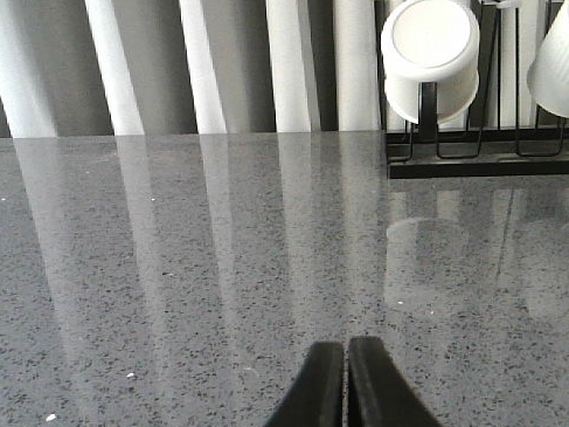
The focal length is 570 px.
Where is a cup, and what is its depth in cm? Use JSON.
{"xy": [430, 34], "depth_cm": 49.7}
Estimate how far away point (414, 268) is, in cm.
39.5
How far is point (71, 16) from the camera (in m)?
0.745
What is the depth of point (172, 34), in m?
0.753
